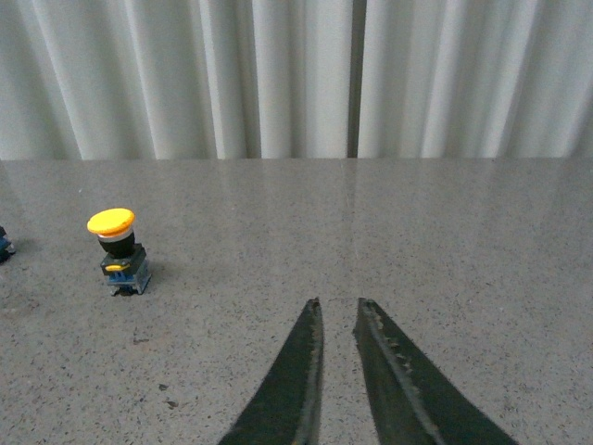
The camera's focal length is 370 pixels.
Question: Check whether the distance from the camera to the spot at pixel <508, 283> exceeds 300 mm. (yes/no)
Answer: yes

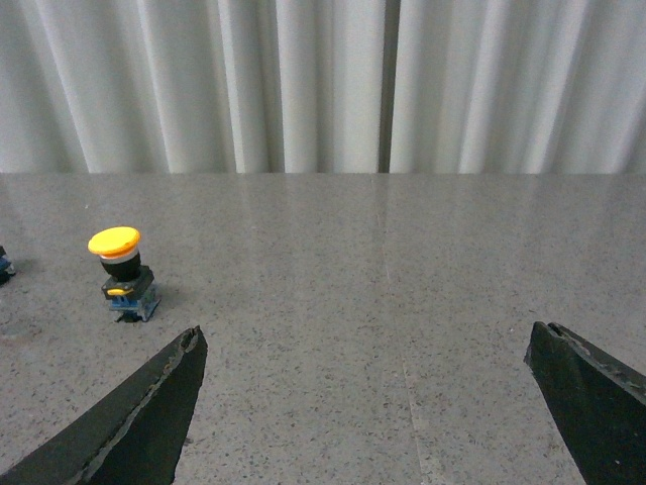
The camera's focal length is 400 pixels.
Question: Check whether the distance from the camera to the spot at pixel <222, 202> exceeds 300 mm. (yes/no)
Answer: yes

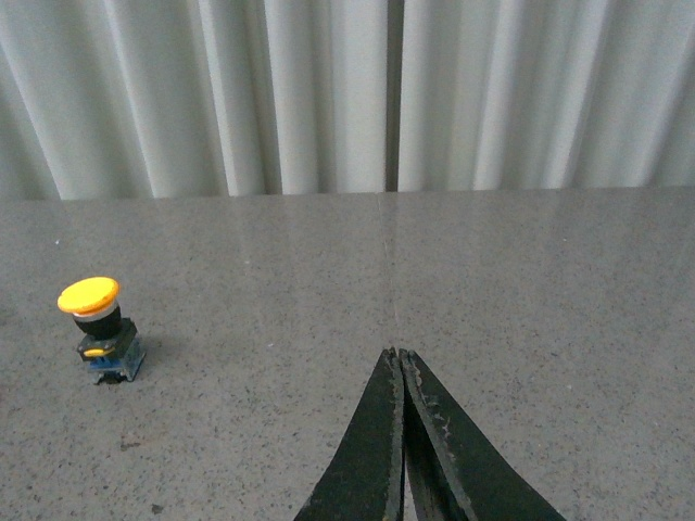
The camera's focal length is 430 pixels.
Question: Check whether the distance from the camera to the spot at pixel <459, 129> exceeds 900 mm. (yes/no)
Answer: no

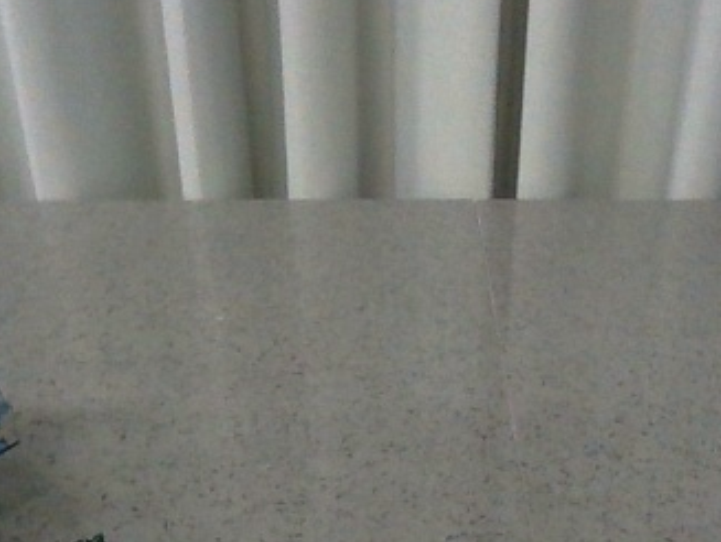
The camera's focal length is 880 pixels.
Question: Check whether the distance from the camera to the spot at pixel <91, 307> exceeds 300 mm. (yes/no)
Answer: yes

